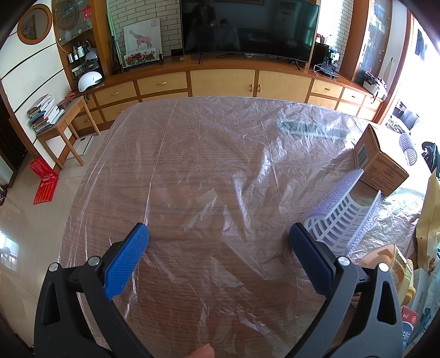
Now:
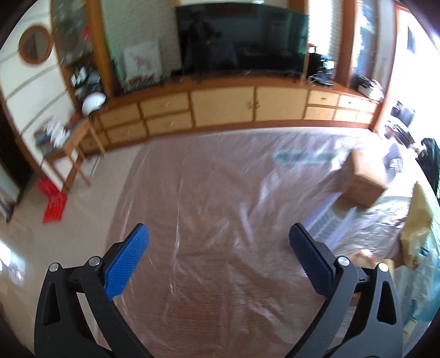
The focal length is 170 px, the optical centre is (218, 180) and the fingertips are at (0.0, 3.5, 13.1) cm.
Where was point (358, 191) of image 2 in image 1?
[378, 173]
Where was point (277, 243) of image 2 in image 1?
[281, 230]
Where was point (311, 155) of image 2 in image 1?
[322, 128]
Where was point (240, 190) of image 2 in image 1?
[234, 159]
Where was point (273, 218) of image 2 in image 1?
[277, 197]
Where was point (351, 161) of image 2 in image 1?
[369, 138]
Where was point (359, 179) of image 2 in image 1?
[381, 159]
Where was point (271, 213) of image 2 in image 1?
[274, 190]
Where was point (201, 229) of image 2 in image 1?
[179, 204]
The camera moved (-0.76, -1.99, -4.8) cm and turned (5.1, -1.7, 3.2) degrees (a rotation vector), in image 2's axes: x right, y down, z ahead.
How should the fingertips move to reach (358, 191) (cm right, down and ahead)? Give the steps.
In image 1: (378, 173)
Lens distortion: too large to triangulate
Depth ≈ 16.8 cm
Right of the camera ≈ 18.5 cm
Down from the camera ≈ 1.4 cm
From the fingertips = (right, down, depth) - fingertips = (18.5, 1.4, 16.8) - (0.0, 3.5, 13.1) = (18.5, -2.1, 3.7) cm
Between the fingers? no
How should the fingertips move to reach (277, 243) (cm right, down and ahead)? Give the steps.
In image 1: (281, 230)
Lens distortion: small
Without the rotation = (281, 230) rotated by (-5.1, 1.7, -3.2) degrees = (292, 244)
Disparity in x = 292 - 277 = 15 px
Pixels from centre = 292 - 218 = 74 px
Depth = (focal length * move right - pixels from centre * move ahead) / disparity = (170 * (-0.76) - 74 * (-4.8)) / 15 = (-129.2 - (-355.2)) / 15 = 226 / 15 = 15.1 cm
Right of the camera ≈ 5.7 cm
Down from the camera ≈ 6.1 cm
From the fingertips = (right, down, depth) - fingertips = (5.7, 6.1, 15.1) - (0.0, 3.5, 13.1) = (5.7, 2.6, 2.0) cm
Between the fingers? no
